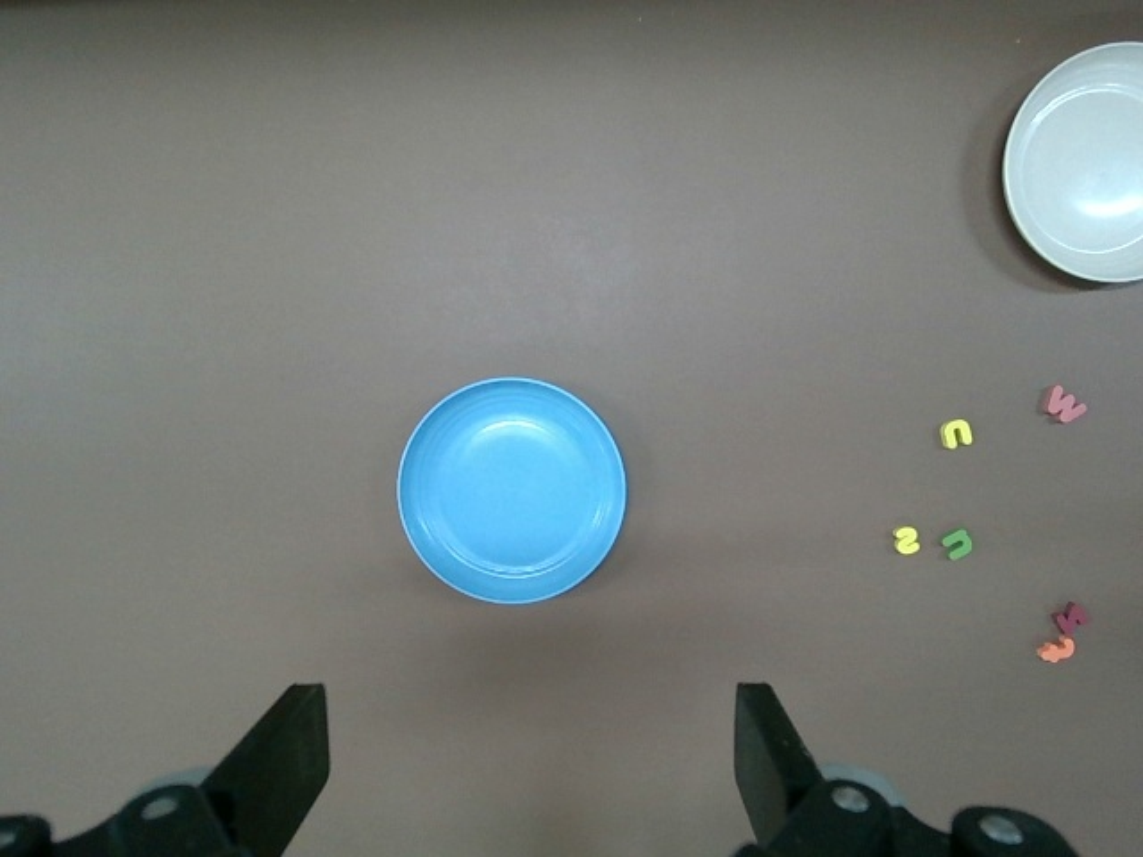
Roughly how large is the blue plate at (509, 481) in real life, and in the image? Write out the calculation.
Actual size ≈ 19.5 cm
Edges: (399, 490), (624, 490)
Size in pixels = 624 − 399 = 225 px
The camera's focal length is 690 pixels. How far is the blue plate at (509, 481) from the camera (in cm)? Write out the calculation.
Distance = focal length × actual size / size in pixels = 690 × 19.5 / 225 = 59.8 cm
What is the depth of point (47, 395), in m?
0.615
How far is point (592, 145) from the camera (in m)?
0.599
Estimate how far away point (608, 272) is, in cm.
60.8
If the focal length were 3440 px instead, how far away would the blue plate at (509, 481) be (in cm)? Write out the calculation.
Distance = focal length × actual size / size in pixels = 3440 × 19.5 / 225 = 298.1 cm
